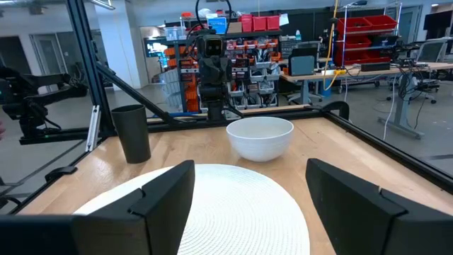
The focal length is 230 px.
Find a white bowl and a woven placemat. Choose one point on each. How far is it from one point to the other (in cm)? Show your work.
White bowl: at (262, 128), depth ≈ 57.4 cm
Woven placemat: at (245, 220), depth ≈ 33.4 cm
Difference across the image ≈ 14.8 cm
Depth difference = 57.4 - 33.4 = 24.0 cm
Total distance = sqrt(difference across the image^2 + depth difference^2) = sqrt(14.8^2 + 24.0^2) = 28.2 cm
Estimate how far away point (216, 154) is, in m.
0.559
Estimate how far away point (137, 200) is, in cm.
6.6
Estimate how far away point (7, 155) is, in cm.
301.1
